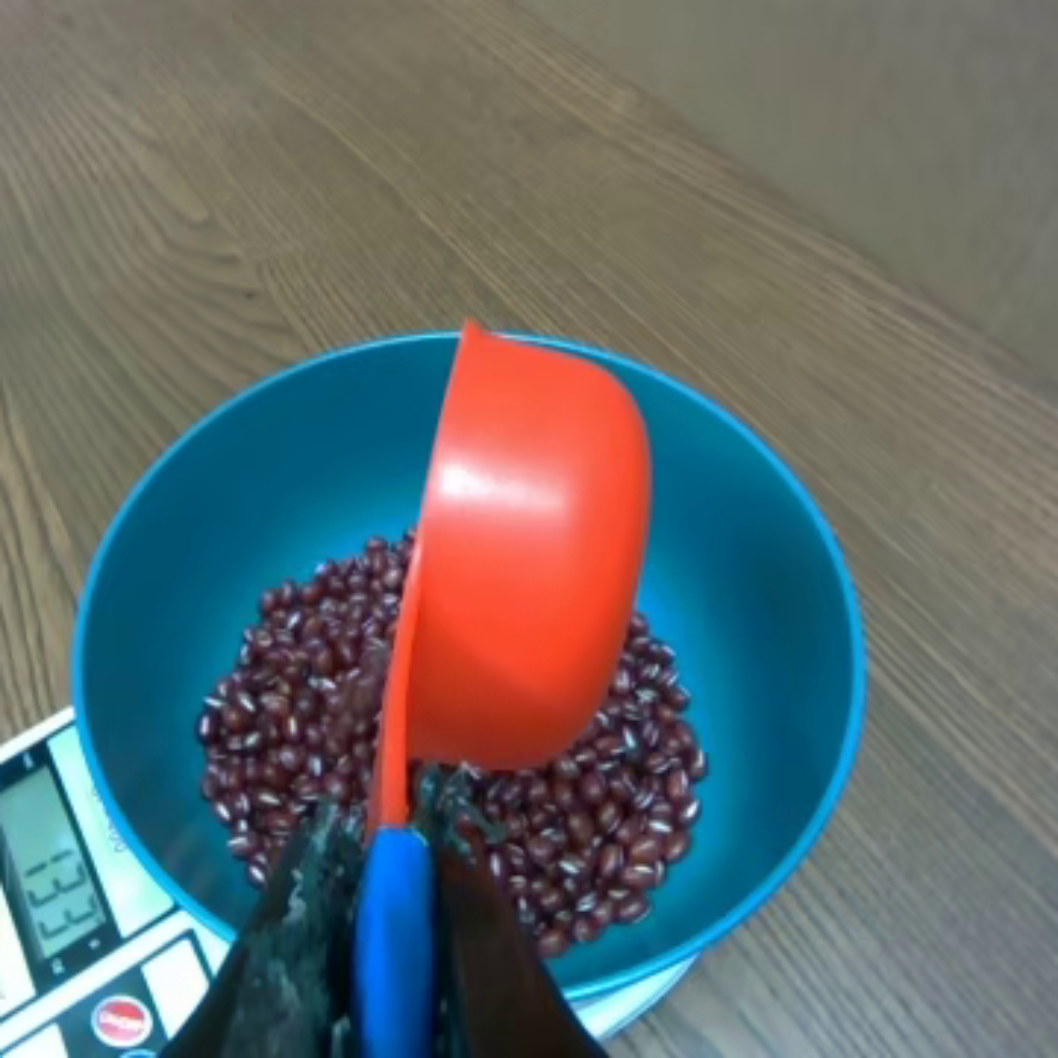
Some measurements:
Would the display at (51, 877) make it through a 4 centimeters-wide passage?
yep
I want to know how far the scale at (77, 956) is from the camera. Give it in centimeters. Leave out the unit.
24.6
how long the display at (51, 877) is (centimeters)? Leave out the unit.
4.8
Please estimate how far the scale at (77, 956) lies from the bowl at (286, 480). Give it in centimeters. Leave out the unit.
13.7
